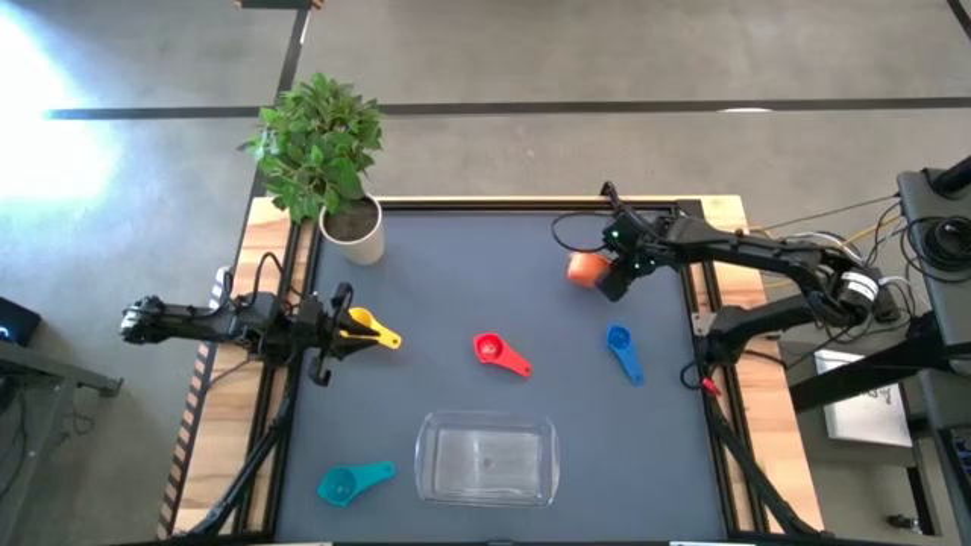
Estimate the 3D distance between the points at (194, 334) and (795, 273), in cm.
103.1
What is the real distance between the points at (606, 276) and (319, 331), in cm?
54.0
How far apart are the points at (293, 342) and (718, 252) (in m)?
0.72
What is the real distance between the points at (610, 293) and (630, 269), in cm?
6.3
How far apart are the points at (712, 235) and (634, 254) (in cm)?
16.2
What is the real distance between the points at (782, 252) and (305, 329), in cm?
74.9
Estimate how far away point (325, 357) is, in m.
0.83
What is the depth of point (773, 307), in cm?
82.4
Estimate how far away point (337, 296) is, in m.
0.87
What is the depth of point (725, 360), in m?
0.95
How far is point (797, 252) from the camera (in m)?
0.69
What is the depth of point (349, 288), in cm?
89.8
